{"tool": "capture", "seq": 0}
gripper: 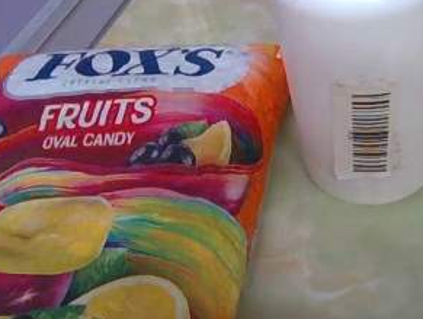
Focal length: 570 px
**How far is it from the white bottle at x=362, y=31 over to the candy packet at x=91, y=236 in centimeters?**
~9.7 cm

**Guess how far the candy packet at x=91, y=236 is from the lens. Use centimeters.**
~17.4 cm

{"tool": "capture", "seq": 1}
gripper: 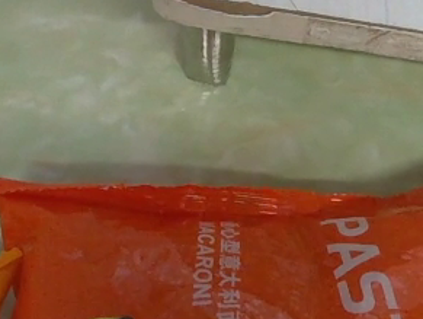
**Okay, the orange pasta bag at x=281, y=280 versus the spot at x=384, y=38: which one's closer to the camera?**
The orange pasta bag at x=281, y=280

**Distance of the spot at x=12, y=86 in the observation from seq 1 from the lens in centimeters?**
~24.6 cm

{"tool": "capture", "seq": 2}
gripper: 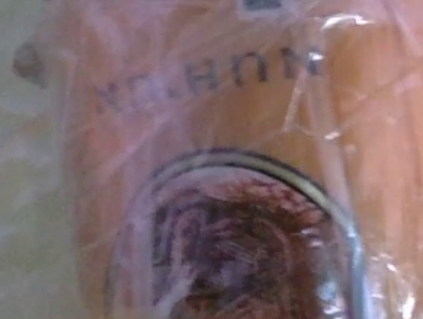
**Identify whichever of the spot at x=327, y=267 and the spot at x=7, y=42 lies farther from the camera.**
The spot at x=7, y=42

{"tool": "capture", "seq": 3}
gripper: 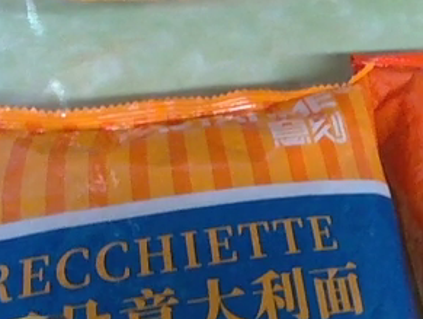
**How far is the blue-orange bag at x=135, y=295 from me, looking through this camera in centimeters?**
~16.8 cm

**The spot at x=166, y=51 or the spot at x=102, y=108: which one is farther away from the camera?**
The spot at x=166, y=51

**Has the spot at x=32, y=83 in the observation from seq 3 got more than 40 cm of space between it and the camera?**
Nope

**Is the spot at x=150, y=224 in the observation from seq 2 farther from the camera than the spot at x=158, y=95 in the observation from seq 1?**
Nope

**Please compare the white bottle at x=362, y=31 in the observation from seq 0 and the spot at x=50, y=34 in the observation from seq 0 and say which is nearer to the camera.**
The white bottle at x=362, y=31 in the observation from seq 0

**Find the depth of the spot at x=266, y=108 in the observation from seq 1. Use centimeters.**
~24.9 cm

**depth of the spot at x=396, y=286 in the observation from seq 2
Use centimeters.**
~5.9 cm

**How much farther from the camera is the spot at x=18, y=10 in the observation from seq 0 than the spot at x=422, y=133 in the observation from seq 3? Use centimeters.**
17.8 cm

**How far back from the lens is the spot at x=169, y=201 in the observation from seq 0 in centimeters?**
~17.5 cm

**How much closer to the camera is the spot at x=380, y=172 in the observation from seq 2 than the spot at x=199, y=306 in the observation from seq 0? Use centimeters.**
9.7 cm

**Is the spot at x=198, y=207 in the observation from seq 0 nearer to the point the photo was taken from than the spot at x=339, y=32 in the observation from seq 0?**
Nope

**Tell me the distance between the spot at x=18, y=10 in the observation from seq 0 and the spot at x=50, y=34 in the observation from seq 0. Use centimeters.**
~4.2 cm

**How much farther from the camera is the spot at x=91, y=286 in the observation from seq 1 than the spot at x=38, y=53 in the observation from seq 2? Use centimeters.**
6.8 cm

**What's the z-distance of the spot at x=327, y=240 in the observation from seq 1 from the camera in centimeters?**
~17.9 cm

